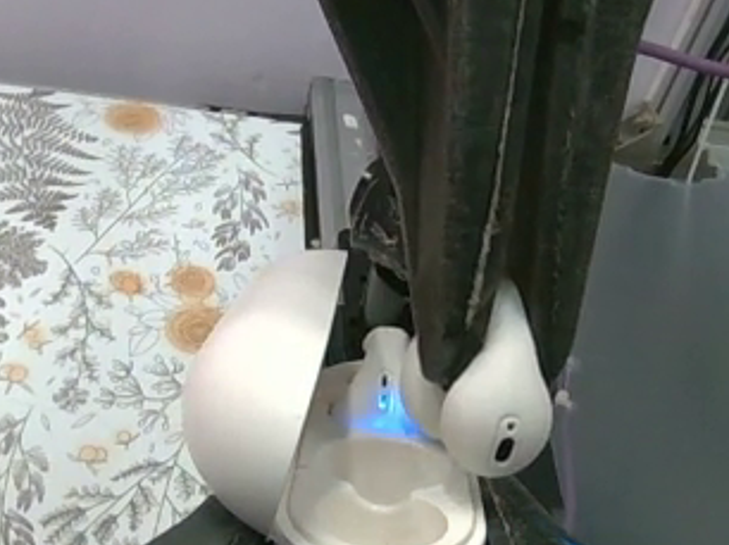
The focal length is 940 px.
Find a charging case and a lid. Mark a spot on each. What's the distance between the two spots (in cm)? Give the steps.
Charging case: pixel (370, 515), depth ≈ 10.1 cm
Lid: pixel (248, 389), depth ≈ 9.6 cm
Offset in the image plane ≈ 1.9 cm
Depth offset = 10.1 - 9.6 = 0.5 cm
Distance = √(offset in the image plane² + depth offset²) = √(1.9² + 0.5²) = 2.0 cm
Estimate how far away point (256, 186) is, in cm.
65.2
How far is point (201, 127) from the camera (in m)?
0.687
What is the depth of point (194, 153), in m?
0.664
